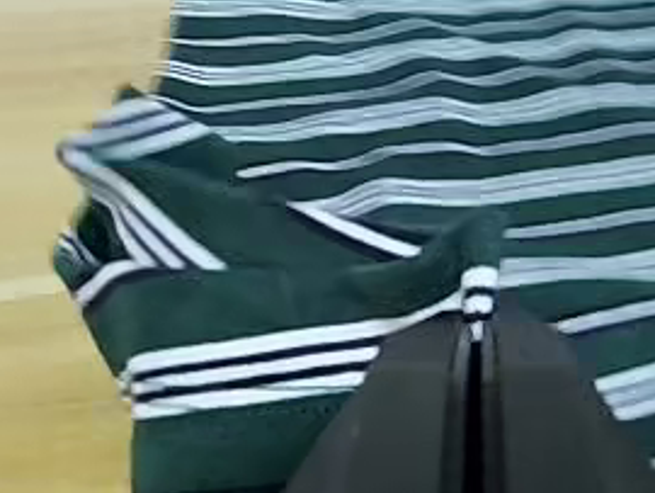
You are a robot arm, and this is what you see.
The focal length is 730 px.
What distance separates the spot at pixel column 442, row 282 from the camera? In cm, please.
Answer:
15.1
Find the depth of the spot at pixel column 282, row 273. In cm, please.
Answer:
15.8
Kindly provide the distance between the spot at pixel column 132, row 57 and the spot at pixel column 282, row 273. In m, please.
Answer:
0.119
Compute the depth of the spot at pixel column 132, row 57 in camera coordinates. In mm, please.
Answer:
243
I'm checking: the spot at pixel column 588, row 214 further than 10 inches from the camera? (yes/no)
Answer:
No.
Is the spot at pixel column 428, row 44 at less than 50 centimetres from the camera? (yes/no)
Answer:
Yes.
